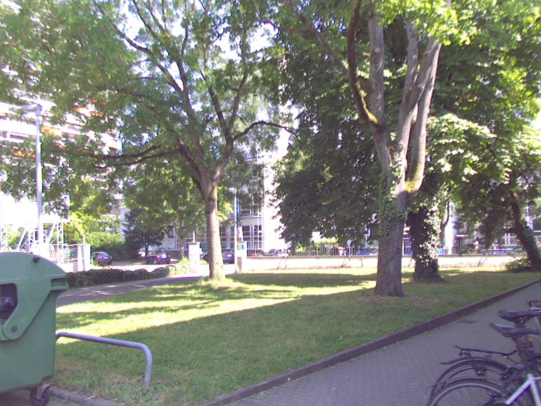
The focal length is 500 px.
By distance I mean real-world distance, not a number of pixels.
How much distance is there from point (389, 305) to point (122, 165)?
11.5 m

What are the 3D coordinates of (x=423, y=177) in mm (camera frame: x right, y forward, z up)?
(3639, 12037, 586)

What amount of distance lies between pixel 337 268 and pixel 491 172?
1095 cm

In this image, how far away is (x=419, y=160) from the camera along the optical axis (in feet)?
39.7

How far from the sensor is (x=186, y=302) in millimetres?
12427

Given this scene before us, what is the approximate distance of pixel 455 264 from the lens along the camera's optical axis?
28480mm

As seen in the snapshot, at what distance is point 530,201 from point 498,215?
474 cm

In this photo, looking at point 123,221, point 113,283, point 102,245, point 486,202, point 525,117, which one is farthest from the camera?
point 123,221

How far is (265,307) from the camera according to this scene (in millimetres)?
10729

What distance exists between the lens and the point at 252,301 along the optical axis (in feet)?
39.7

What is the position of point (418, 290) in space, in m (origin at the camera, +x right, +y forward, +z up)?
(4.19, 14.12, -2.43)

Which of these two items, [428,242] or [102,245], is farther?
[102,245]

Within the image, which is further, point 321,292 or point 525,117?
point 525,117

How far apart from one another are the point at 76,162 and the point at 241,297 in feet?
22.2

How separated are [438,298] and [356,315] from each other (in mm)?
3175

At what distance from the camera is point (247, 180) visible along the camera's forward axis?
79.4ft

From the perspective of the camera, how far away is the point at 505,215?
73.8ft

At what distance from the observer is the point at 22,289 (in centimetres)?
430

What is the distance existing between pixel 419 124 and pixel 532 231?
47.6ft

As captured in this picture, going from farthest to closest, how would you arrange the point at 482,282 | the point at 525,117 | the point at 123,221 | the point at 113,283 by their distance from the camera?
the point at 123,221, the point at 113,283, the point at 525,117, the point at 482,282

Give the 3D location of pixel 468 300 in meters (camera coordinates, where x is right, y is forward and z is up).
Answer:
(4.59, 11.52, -2.20)

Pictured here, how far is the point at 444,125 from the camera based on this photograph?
14457mm
